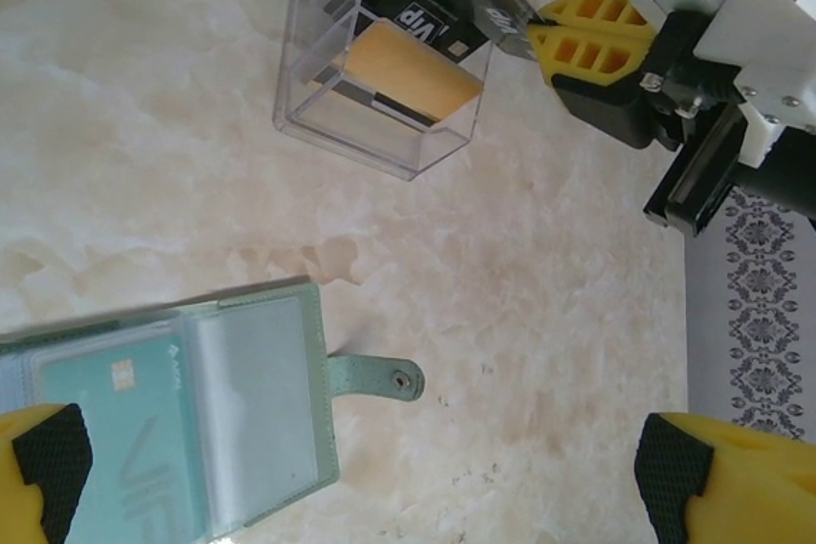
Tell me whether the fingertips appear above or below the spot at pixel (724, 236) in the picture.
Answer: Below.
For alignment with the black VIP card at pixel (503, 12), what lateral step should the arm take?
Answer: Right: 2.5 in.
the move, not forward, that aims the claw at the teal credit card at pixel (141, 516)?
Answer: Left: 3.4 in, then down: 4.9 in.
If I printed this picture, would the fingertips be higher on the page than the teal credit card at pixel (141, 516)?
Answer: Yes.
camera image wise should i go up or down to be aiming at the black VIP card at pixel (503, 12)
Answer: Up.
